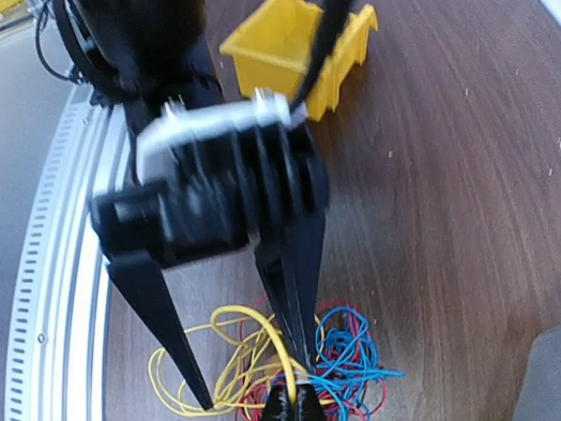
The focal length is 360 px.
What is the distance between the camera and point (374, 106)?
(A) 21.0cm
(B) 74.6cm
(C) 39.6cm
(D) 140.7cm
(C) 39.6cm

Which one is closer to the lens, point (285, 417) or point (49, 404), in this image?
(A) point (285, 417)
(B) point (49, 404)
(A) point (285, 417)

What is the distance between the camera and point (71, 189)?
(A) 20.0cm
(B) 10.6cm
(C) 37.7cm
(C) 37.7cm

